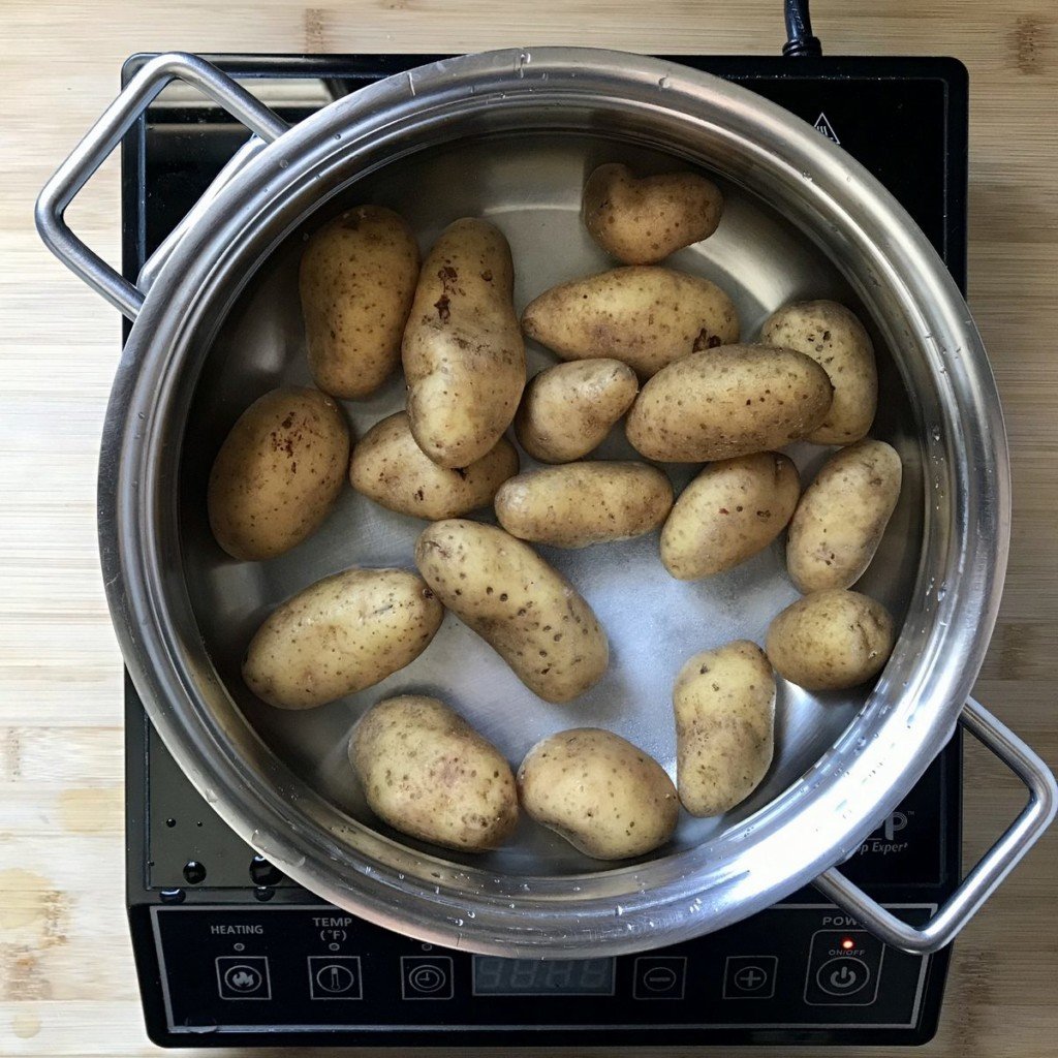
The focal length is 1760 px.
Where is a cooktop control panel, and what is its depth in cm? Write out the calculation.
Pixel: (527, 994)
Edges: (162, 972), (924, 983)
Apparent span = sqrt((924 - 162)^2 + (983 - 972)^2) = 762 px
Real span ≈ 25.7 cm
Distance = focal length * real span / apparent span = 1760 * 25.7 / 762 = 59.4 cm
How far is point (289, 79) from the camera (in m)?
0.571
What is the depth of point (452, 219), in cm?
61.1
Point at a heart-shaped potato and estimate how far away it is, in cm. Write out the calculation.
Pixel: (649, 213)
Edges: (582, 212), (721, 212)
Apparent span = 721 - 582 = 139 px
Real span ≈ 4.7 cm
Distance = focal length * real span / apparent span = 1760 * 4.7 / 139 = 59.5 cm
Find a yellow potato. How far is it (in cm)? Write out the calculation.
Pixel: (465, 346)
Edges: (454, 467), (471, 219)
Apparent span = sqrt((471 - 454)^2 + (467 - 219)^2) = 249 px
Real span ≈ 8.2 cm
Distance = focal length * real span / apparent span = 1760 * 8.2 / 249 = 58.0 cm
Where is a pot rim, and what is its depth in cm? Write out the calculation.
Pixel: (798, 809)
Edges: (290, 130), (817, 873)
Apparent span = sqrt((817 - 290)^2 + (873 - 130)^2) = 911 px
Real span ≈ 28.1 cm
Distance = focal length * real span / apparent span = 1760 * 28.1 / 911 = 54.3 cm
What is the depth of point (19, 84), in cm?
62.0
